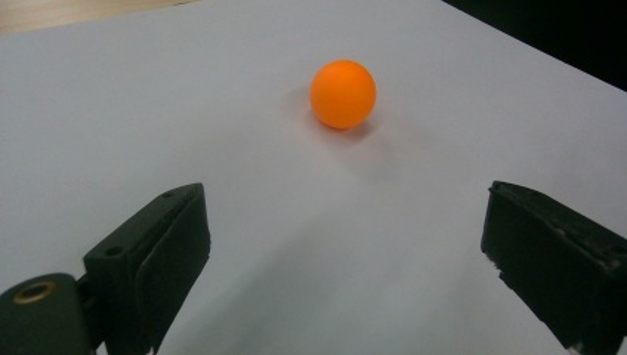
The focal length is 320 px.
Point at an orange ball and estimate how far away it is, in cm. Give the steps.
Location: (342, 90)
Opposite edges: (343, 59), (343, 127)
Span in the image = 127 - 59 = 68 px
True span: about 3.9 cm
Distance = focal length * true span / span in the image = 320 * 3.9 / 68 = 18.4 cm
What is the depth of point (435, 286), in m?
0.148
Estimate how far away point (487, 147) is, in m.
0.218
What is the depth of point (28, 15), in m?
0.253
